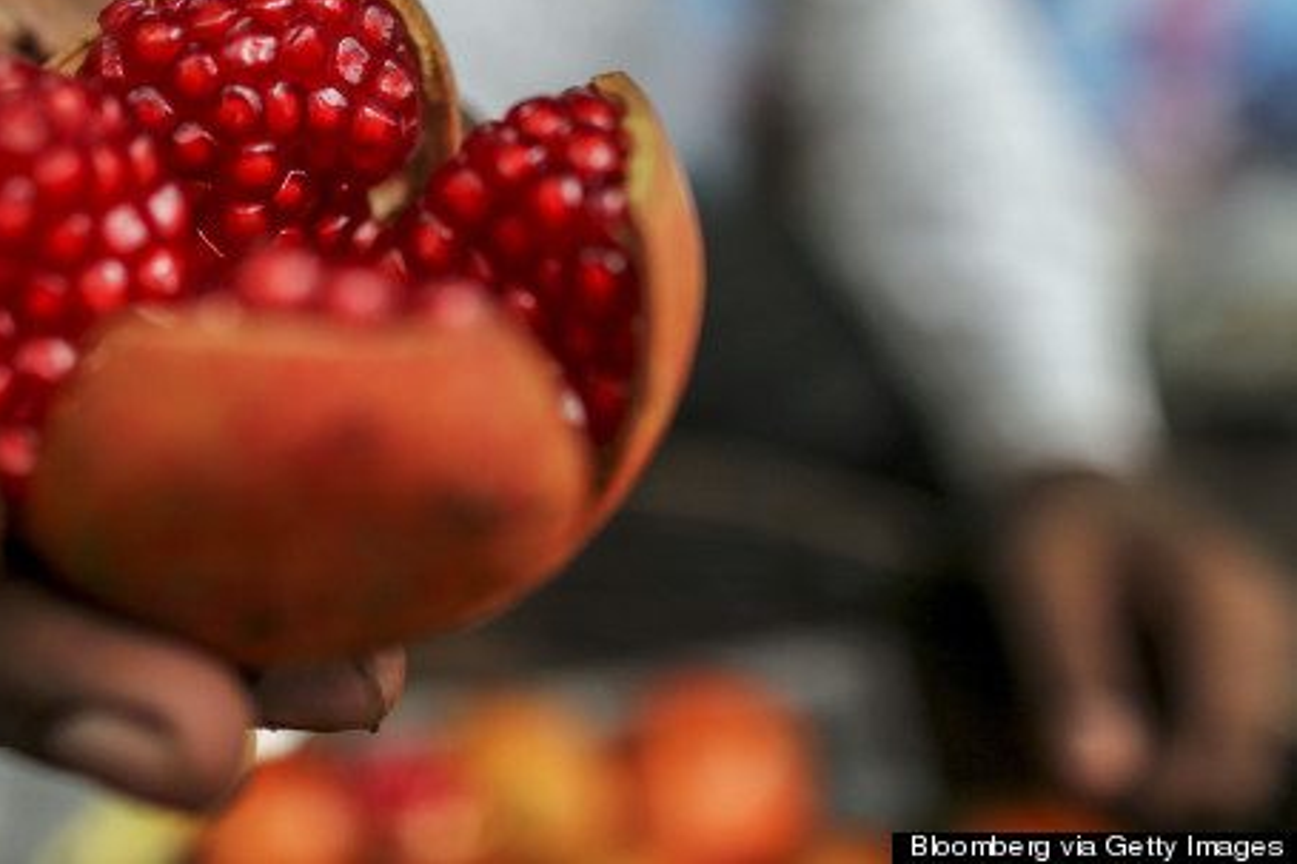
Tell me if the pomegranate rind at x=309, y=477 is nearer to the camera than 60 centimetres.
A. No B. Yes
B
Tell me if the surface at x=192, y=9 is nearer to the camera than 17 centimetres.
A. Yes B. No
B
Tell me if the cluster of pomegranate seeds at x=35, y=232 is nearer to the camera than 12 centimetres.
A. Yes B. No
B
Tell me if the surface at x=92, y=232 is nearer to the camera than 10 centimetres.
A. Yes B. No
B
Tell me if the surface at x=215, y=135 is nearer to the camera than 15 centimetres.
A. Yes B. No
B
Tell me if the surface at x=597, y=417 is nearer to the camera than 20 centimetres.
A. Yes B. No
B
